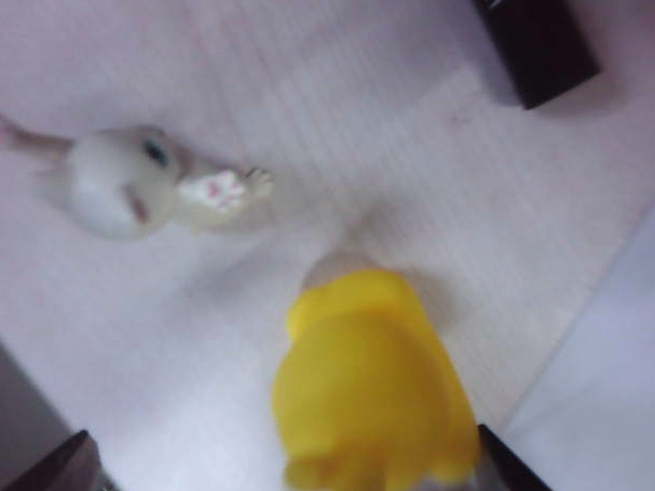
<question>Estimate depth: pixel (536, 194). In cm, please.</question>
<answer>12.6 cm.</answer>
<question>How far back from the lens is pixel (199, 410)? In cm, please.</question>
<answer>13.9 cm.</answer>
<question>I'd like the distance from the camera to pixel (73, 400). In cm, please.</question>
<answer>14.0 cm.</answer>
